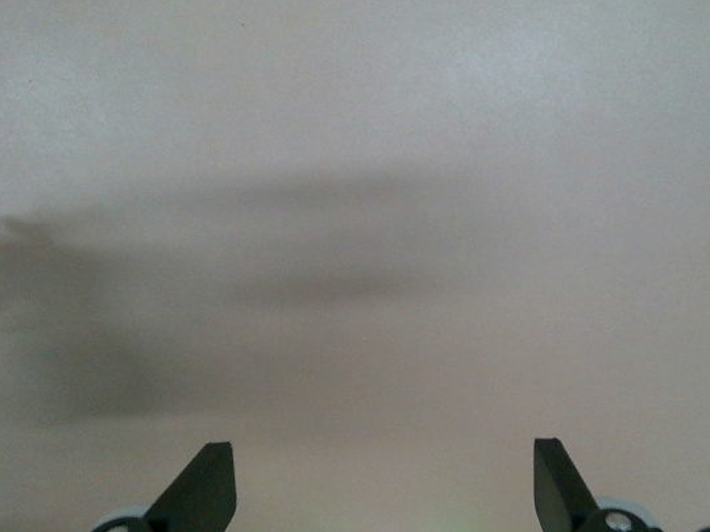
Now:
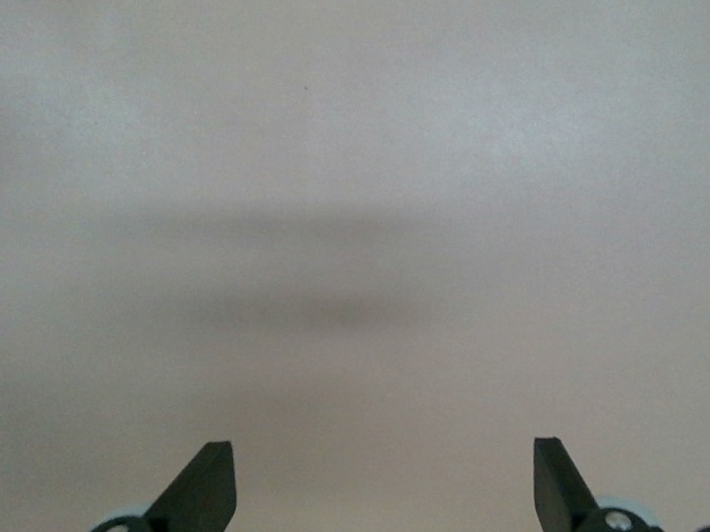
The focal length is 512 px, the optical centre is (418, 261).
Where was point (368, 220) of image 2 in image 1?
[324, 161]
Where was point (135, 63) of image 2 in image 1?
[62, 12]
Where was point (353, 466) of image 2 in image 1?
[337, 410]
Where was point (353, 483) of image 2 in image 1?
[339, 427]
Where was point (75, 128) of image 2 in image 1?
[12, 88]
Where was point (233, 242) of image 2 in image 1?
[191, 195]
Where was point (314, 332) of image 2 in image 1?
[283, 280]
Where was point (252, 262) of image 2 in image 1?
[212, 214]
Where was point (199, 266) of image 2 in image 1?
[160, 222]
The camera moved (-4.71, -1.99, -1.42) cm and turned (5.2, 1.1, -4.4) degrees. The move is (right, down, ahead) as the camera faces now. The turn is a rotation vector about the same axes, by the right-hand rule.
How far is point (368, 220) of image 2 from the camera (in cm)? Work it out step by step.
Match in image 1: (324, 161)
Lens distortion: small
Without the rotation = (324, 161) rotated by (-5.2, -1.1, 4.4) degrees = (321, 201)
Parallax in x = 321 − 368 = -47 px
Pixels from centre = 321 − 418 = -97 px
Depth = (focal length × move right − pixels from centre × move ahead) / parallax = (512 × (-4.71) − (-97) × (-1.42)) / (-47) = (-2411.52 − 137.74) / (-47) = -2549.26 / (-47) = 54.2 cm
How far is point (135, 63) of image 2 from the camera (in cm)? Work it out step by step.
Match in image 1: (62, 12)
Lens distortion: small
Without the rotation = (62, 12) rotated by (-5.2, -1.1, 4.4) degrees = (80, 39)
Parallax in x = 80 − 135 = -55 px
Pixels from centre = 80 − 418 = -338 px
Depth = (focal length × move right − pixels from centre × move ahead) / parallax = (512 × (-4.71) − (-338) × (-1.42)) / (-55) = (-2411.52 − 479.96) / (-55) = -2891.48 / (-55) = 52.6 cm
